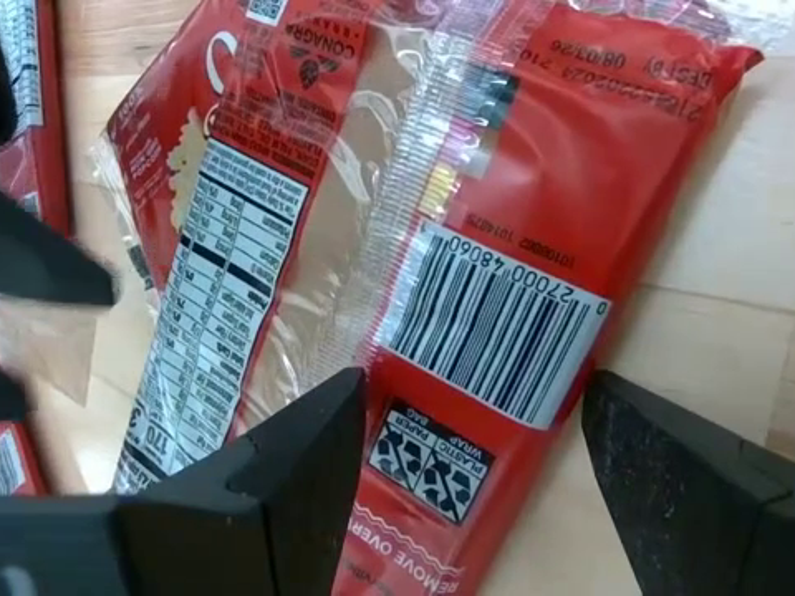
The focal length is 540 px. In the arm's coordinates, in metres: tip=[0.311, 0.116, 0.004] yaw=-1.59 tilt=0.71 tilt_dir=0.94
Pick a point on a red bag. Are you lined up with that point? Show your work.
Red bag: at (509, 282)
Spot straight below the gripper: (476, 391)
Offset right in the image ≈ 0.013 m
Offset up in the image ≈ 0.021 m
Image right, in the arm's axes = (cos(yaw), sin(yaw)) = (cos(-1.59), sin(-1.59)) = (-0.019, -1.000)
Image up, in the arm's axes = (-sin(yaw), cos(yaw)) = (1.000, -0.019)
Move = offset right × image right + offset up × image up = 0.013 × (-0.019, -1.000) + 0.021 × (1.000, -0.019) = (0.021, -0.013) m
Target = tip + move = (0.311, 0.116) + (0.021, -0.013) = (0.332, 0.103) m
Length of the move = √(0.021² + (-0.013)²) = 0.025 m
Lined up (within 0.02 m)? 0.025 ≥ 0.02, so no
